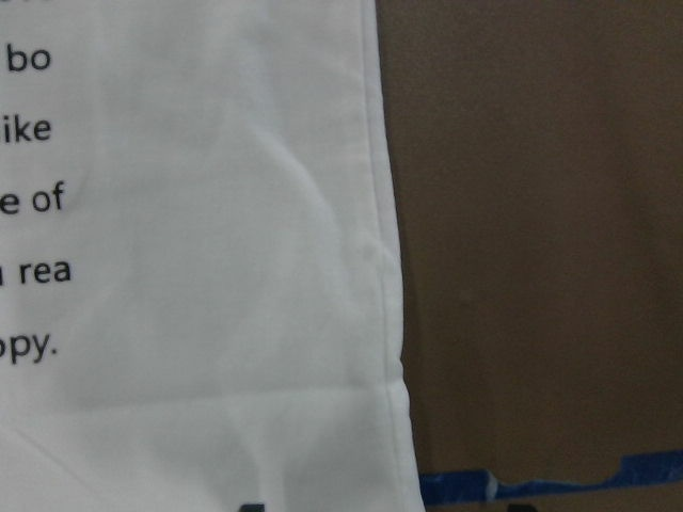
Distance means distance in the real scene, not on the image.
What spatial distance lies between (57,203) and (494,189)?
13.8 centimetres

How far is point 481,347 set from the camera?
0.155 meters

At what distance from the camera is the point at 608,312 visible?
15.5 centimetres

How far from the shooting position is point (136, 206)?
15.5cm

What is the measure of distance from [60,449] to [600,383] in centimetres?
17.2

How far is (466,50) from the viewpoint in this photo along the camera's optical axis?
155 mm

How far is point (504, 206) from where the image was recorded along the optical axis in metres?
0.155

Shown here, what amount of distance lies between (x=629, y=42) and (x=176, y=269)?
0.159 m

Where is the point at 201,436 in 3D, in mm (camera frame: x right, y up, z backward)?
(-44, -57, -154)

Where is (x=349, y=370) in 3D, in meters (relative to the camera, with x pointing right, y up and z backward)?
(0.002, -0.036, -0.154)

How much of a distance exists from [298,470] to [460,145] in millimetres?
114

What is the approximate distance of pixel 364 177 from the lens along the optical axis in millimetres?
153

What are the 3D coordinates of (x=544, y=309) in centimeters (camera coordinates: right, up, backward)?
(6.3, -1.7, -15.5)

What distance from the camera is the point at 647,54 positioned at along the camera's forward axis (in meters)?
0.155

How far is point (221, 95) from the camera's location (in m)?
0.155

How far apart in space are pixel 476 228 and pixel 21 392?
153mm

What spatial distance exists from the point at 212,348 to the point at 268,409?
26 mm

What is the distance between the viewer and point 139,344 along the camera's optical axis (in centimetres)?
15.5
